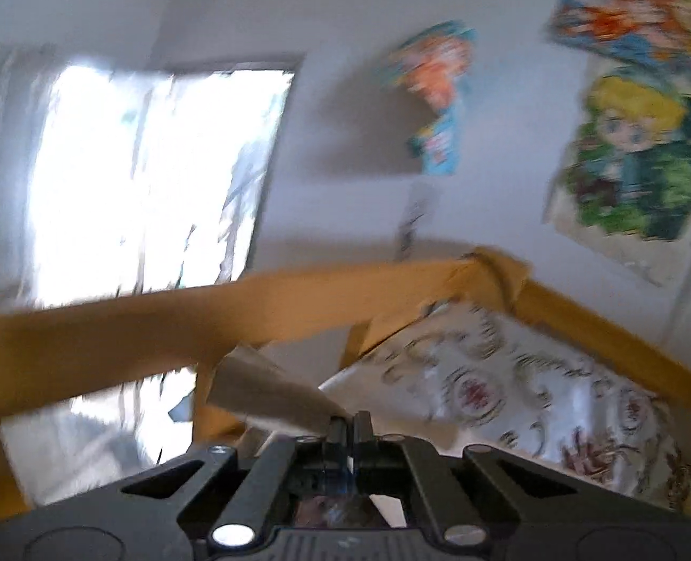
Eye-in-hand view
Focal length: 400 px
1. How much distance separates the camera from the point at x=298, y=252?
Approximately 104.1 centimetres
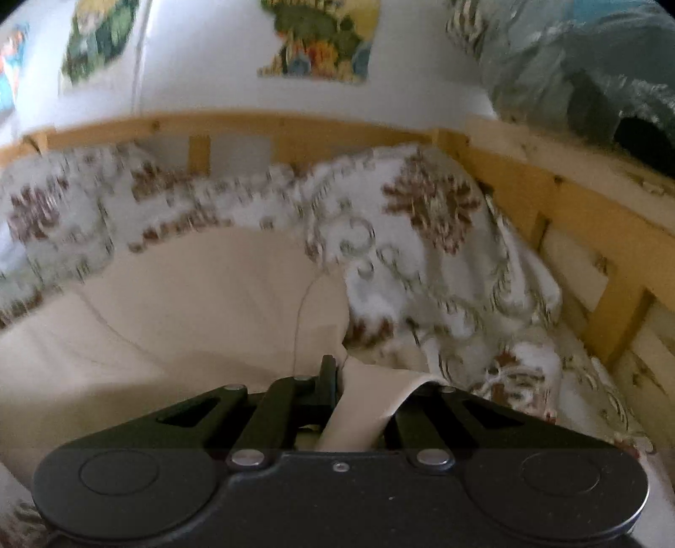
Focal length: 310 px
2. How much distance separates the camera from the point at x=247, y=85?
Approximately 57.1 centimetres
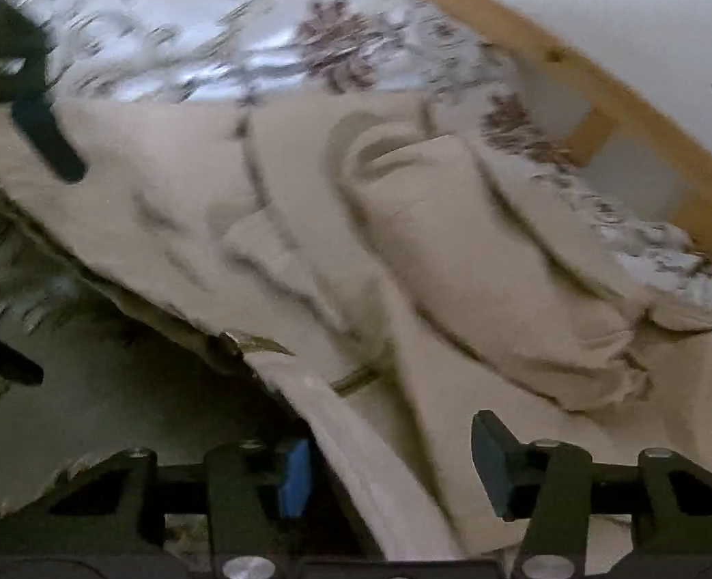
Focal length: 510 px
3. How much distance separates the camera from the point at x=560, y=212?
Approximately 44.9 centimetres
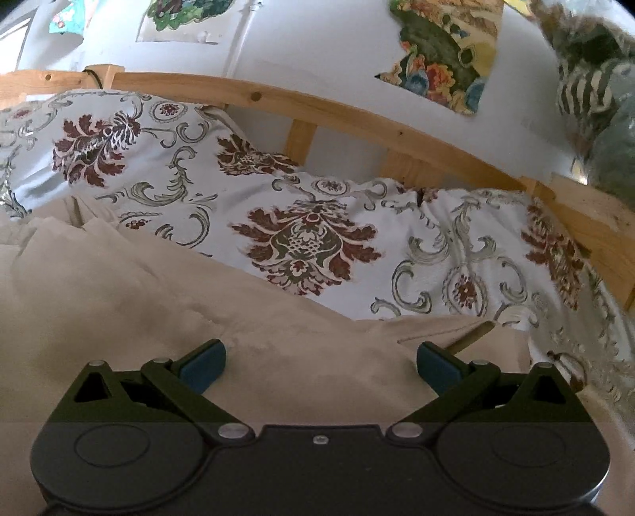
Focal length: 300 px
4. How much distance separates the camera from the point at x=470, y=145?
Approximately 56.5 centimetres
